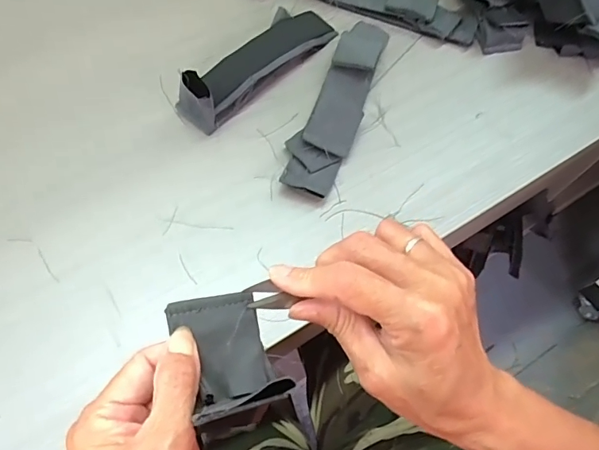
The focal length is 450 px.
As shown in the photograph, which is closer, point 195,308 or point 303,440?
point 195,308

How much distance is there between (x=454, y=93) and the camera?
463mm

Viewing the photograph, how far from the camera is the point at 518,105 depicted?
0.468 metres

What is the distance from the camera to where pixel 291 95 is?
1.497ft

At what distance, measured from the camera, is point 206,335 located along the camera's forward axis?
230mm

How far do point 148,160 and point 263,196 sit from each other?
0.113 metres

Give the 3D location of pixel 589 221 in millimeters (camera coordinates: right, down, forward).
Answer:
(768, -9, 1181)

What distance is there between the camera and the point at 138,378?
0.720 ft

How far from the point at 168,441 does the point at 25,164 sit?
12.87 inches

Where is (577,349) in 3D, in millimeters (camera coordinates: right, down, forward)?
(643, 287, 1028)

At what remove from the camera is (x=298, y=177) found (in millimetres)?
401

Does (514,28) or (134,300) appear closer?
(134,300)

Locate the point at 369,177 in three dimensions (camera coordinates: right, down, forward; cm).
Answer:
(6.6, -4.5, 42.3)

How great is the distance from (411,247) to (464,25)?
0.363 m

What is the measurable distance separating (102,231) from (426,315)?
29.5 cm

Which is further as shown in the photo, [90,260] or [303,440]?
[303,440]

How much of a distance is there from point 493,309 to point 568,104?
2.219ft

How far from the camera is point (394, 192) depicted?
41.6 cm

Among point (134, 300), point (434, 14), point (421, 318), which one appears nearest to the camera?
point (421, 318)

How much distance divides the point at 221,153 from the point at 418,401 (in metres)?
0.292

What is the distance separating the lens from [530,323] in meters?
1.038

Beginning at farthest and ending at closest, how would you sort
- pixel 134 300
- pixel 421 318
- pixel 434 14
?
pixel 434 14, pixel 134 300, pixel 421 318

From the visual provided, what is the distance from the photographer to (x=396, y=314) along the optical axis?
0.202 m
